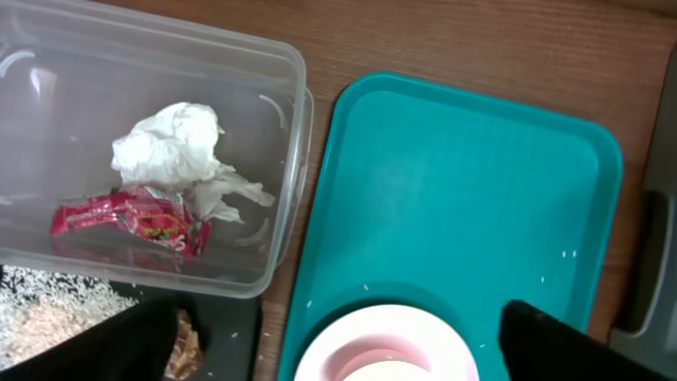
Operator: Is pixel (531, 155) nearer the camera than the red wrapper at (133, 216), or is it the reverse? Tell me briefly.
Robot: The nearer one is the red wrapper at (133, 216).
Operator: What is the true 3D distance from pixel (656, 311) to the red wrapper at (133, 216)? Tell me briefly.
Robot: My estimate is 495 mm.
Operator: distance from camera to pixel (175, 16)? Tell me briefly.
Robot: 337 mm or so.
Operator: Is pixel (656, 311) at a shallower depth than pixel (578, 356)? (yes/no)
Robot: No.
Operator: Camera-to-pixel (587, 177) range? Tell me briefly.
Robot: 365 mm from the camera.
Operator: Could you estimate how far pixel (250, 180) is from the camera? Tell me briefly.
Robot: The camera is 341 mm from pixel (250, 180).
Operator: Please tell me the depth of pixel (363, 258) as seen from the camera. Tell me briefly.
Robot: Approximately 352 mm.
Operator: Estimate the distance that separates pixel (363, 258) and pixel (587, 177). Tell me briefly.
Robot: Straight line: 256 mm.
